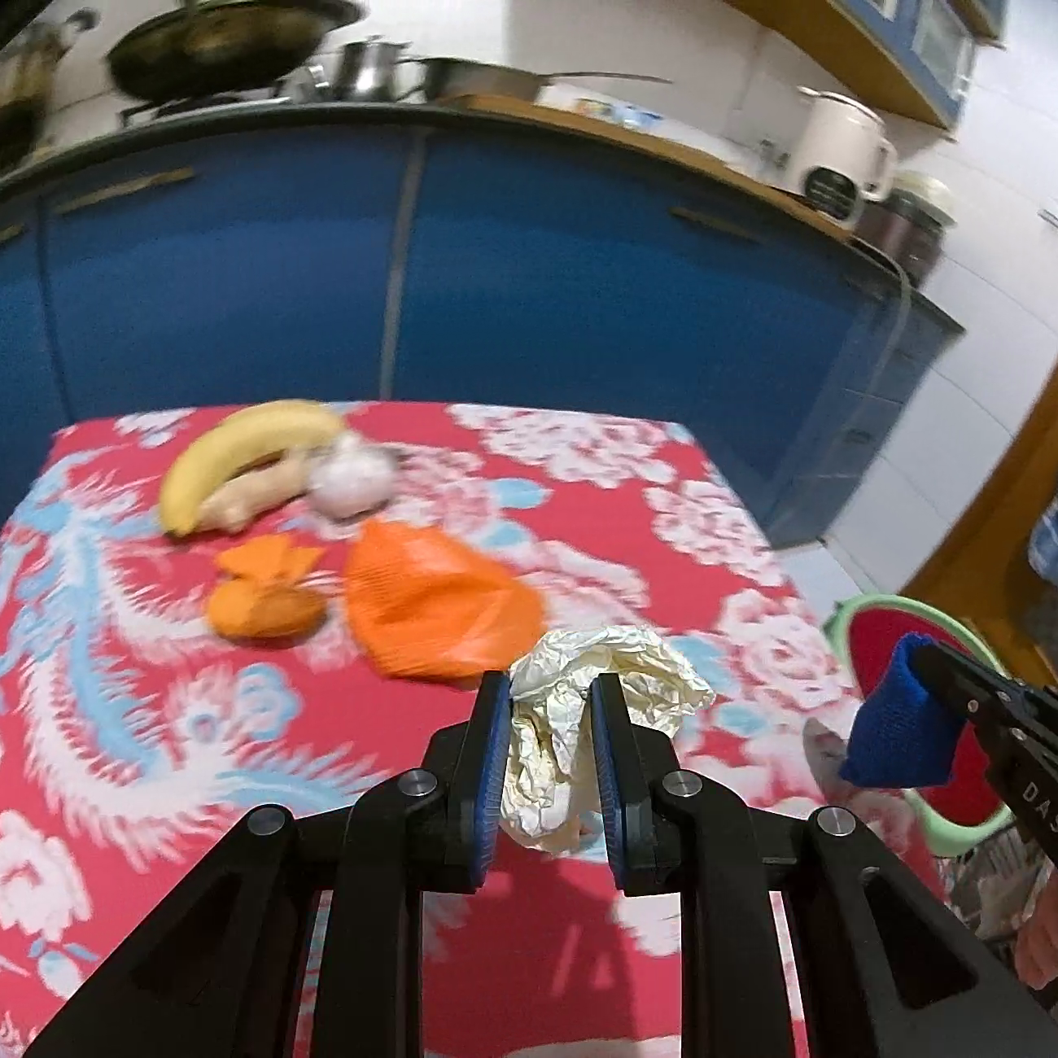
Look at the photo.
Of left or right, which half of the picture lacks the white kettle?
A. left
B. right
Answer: A. left
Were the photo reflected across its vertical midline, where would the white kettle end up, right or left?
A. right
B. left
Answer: B. left
